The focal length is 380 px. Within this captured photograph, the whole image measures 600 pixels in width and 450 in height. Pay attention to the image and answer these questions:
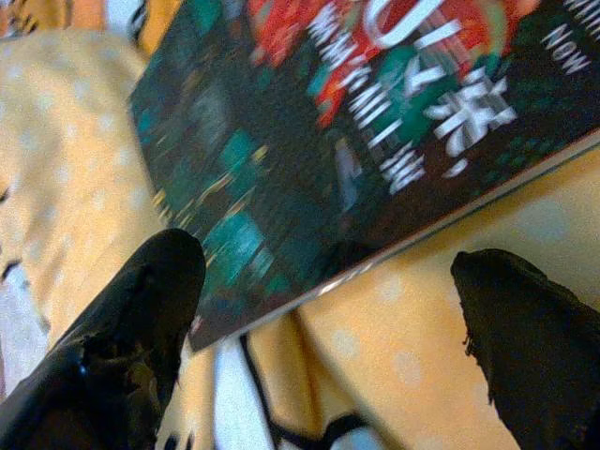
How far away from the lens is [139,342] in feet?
0.21

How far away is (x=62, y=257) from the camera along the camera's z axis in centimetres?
23.1

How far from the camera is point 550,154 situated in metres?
0.08

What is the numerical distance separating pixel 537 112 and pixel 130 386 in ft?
0.30

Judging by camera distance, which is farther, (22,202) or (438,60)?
(22,202)

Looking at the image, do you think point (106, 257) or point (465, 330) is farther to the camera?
point (106, 257)

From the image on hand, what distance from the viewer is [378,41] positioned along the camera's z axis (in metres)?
0.10

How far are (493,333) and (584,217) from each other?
40 millimetres

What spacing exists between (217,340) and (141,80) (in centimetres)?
14.1

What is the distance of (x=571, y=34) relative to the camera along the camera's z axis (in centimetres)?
7.4

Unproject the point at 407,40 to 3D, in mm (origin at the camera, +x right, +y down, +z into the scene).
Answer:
(28, -47, 97)

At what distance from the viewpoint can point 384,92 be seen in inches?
4.02

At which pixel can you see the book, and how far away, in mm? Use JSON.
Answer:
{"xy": [357, 130], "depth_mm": 109}

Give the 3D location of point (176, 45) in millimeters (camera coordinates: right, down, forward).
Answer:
(-57, -82, 174)

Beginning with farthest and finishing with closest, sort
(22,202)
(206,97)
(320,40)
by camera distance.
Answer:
(22,202) > (206,97) > (320,40)

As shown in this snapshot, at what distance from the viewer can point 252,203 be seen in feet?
0.47

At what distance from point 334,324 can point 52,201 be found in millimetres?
199

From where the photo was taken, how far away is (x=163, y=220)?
187mm
